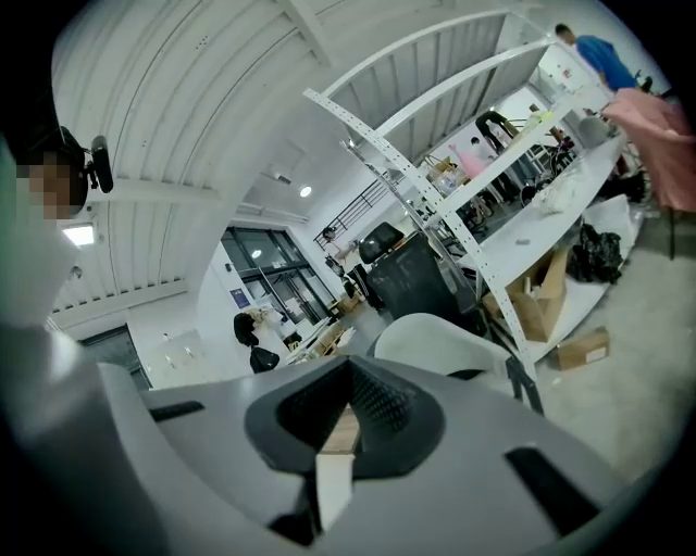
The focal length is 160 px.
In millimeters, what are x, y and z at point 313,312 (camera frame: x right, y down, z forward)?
(-1096, 1220, 5255)

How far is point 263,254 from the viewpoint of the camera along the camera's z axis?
515.1cm

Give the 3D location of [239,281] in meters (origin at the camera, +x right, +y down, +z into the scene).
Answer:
(-2.488, 0.152, 3.405)

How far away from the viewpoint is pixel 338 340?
2843 mm

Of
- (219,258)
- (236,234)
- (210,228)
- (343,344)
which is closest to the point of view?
(210,228)

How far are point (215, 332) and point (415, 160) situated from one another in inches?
141.10

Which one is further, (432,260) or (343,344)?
(343,344)

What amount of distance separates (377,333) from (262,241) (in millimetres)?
5322

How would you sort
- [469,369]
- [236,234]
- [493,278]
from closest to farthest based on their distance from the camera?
1. [469,369]
2. [493,278]
3. [236,234]

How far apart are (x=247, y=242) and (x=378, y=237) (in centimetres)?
523.6

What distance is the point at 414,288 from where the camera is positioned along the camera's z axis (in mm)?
1000

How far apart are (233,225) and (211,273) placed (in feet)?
7.926

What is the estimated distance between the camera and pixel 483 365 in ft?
1.130

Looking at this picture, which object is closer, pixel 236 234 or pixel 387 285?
pixel 387 285

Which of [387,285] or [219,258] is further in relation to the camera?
[219,258]

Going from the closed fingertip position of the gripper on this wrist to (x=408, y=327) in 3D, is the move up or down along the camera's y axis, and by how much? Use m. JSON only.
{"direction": "down", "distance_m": 0.126}

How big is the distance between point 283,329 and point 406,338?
342.8 cm

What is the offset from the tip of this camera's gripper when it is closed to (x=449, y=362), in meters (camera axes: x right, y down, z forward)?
(0.345, 0.234, 0.344)

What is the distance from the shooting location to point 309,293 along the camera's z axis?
224.10 inches

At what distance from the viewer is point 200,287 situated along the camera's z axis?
2363 mm

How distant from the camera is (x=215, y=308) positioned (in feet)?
8.471

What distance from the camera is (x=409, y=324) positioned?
0.525 m

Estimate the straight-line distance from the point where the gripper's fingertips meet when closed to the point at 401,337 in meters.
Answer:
0.501

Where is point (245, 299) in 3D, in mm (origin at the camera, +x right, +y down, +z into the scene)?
(-2236, 527, 3243)

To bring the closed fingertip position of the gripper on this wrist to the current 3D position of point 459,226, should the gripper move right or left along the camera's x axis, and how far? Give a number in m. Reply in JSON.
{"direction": "right", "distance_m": 0.420}

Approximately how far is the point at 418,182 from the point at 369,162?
25.32 inches

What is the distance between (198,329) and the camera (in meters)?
2.098
